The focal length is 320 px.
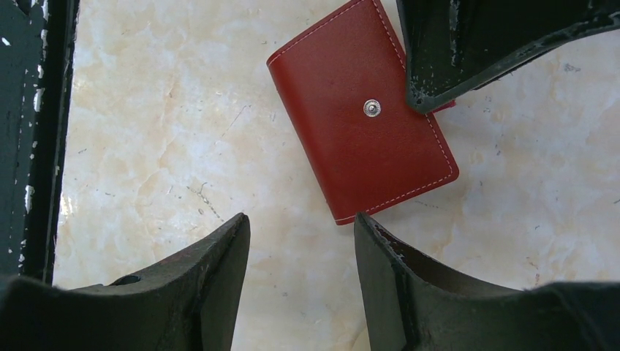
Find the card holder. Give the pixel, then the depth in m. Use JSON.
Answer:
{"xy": [362, 110], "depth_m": 0.165}

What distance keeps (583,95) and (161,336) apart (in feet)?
0.842

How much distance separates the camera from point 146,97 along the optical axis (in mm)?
200

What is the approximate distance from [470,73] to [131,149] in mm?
196

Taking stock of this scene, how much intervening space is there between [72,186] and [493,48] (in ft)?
0.802

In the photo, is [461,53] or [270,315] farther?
[270,315]

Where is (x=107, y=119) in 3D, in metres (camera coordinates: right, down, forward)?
(-0.130, -0.037, 0.202)

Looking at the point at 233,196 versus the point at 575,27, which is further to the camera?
the point at 233,196

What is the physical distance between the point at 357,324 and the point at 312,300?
1.37 inches

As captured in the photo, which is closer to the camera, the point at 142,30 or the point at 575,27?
the point at 575,27

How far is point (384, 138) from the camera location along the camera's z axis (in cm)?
16.5

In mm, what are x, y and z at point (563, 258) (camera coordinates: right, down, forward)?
(167, 53, 206)

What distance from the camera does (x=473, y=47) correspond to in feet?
0.354

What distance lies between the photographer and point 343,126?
0.170 meters

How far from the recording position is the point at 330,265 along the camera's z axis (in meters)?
0.208

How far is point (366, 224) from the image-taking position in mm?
131

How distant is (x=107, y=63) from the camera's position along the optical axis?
0.652 feet

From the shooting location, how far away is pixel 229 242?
0.109 metres
